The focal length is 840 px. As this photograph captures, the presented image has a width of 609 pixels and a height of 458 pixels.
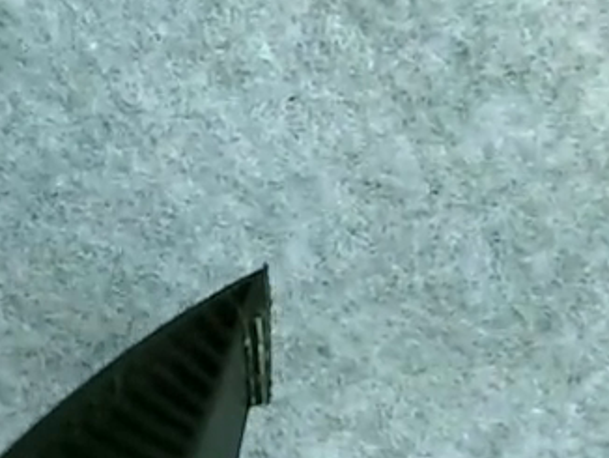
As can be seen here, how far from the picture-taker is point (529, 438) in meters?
0.185

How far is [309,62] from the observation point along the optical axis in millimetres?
143

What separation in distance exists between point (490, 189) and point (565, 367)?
0.147 ft

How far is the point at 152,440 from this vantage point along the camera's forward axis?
0.314 feet

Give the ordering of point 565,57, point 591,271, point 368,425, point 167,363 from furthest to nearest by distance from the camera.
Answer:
point 368,425, point 591,271, point 565,57, point 167,363

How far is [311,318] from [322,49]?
0.057 m

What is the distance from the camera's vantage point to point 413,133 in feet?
0.488

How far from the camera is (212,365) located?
0.112 metres

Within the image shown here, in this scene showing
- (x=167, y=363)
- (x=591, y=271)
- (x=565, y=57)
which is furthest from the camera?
(x=591, y=271)

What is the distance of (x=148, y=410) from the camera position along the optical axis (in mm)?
100

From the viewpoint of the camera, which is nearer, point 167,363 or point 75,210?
point 167,363

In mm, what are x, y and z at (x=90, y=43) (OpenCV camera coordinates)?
(-37, -32, 144)

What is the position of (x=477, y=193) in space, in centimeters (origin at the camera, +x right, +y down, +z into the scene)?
(3.2, -0.7, 15.4)

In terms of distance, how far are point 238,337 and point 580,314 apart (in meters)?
0.079

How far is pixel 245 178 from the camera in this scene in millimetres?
156

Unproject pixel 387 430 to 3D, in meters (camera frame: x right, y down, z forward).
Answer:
(0.018, 0.044, 0.187)

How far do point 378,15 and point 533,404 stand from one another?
9.1 centimetres

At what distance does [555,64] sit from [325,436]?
95 millimetres

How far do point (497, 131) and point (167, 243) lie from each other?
66mm

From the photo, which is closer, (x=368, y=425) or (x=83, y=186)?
(x=83, y=186)

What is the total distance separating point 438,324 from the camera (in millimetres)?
170

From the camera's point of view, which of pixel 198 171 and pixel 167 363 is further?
pixel 198 171

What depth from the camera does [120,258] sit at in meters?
0.168
